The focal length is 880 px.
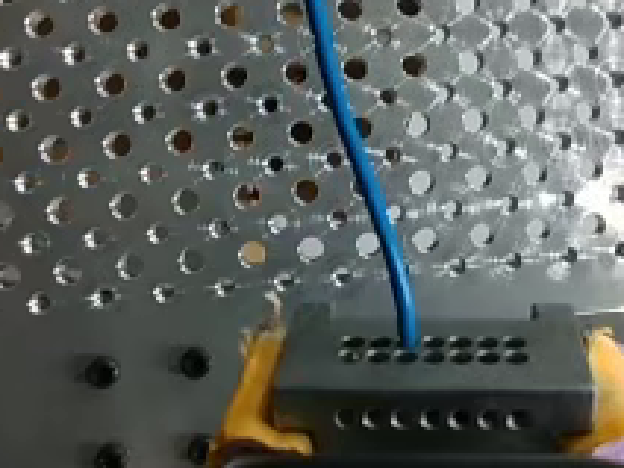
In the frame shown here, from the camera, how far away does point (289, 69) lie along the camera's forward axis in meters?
0.304

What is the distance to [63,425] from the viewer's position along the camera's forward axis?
31.1cm

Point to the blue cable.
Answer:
(354,128)

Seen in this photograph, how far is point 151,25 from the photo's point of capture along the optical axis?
29.9 cm

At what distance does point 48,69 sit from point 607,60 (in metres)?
0.187

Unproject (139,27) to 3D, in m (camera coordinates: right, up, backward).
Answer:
(-0.056, 0.067, -0.299)

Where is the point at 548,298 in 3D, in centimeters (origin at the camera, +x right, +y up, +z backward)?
(8.4, -2.3, -30.6)

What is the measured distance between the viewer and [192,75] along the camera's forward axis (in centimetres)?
30.1

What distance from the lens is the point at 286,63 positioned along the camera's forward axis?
0.300 meters

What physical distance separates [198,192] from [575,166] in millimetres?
130

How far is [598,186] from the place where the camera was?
11.89 inches

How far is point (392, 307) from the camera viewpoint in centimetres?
31.3

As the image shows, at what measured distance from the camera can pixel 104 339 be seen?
30.9 centimetres

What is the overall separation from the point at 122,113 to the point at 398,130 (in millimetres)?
91

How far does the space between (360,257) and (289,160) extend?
0.041 metres
